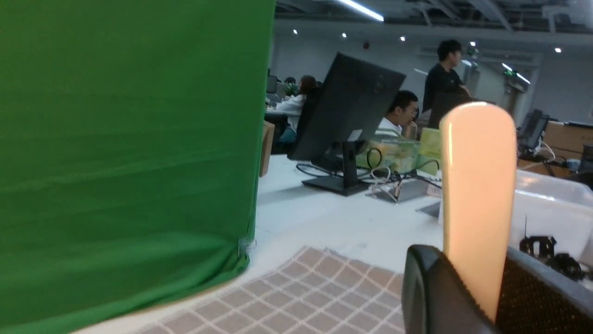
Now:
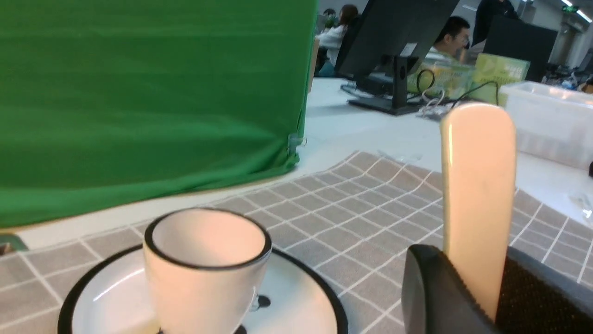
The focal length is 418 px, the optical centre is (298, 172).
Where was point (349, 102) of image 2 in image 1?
[303, 183]
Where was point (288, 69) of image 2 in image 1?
[237, 183]
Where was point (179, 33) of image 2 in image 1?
[133, 170]
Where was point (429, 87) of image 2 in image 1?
[377, 166]
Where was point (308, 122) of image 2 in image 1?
[262, 214]
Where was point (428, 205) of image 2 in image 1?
[368, 303]
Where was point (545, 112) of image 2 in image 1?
hidden
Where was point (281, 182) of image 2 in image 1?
[230, 288]
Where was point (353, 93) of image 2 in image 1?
[308, 171]
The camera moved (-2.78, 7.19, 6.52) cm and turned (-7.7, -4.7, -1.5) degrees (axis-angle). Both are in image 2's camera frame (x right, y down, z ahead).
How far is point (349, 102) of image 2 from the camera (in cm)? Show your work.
Match in image 1: (303, 183)
Lens distortion: small
Corrected for the turn = (303, 183) rotated by (7.7, 4.7, 1.5) degrees = (338, 127)
Disparity in y = 127 - 102 = 25 px
Pixels from centre = 127 - 172 = -45 px
Depth = (focal length * move down - pixels from centre * move ahead) / disparity = (418 * 7.19 - (-45) * 6.52) / 25 = (3005.42 - (-293.4)) / 25 = 3298.82 / 25 = 132.0 cm
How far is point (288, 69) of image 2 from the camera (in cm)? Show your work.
Match in image 1: (237, 183)
Lens distortion: small
Corrected for the turn = (237, 183) rotated by (7.7, 4.7, 1.5) degrees = (272, 126)
Disparity in y = 126 - 69 = 57 px
Pixels from centre = 126 - 172 = -46 px
Depth = (focal length * move down - pixels from centre * move ahead) / disparity = (418 * 7.19 - (-46) * 6.52) / 57 = (3005.42 - (-299.92)) / 57 = 3305.34 / 57 = 58.0 cm
